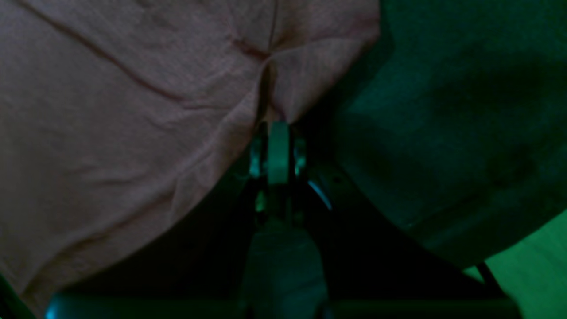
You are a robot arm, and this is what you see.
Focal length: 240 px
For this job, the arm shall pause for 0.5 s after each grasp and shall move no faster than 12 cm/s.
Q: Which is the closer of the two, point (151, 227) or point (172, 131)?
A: point (172, 131)
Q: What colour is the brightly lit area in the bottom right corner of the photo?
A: The brightly lit area in the bottom right corner is green.
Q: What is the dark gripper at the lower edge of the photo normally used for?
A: It is normally used for grasping and holding objects.
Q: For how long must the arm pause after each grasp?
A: 0.5 s
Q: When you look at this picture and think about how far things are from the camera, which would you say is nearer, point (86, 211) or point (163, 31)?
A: point (163, 31)
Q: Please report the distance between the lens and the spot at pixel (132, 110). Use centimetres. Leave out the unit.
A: 19.2
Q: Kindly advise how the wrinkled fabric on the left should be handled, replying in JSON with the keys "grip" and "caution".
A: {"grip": "Pinch a raised fold gently between the fingers", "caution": "Lift slowly to avoid snagging or stretching the fabric"}
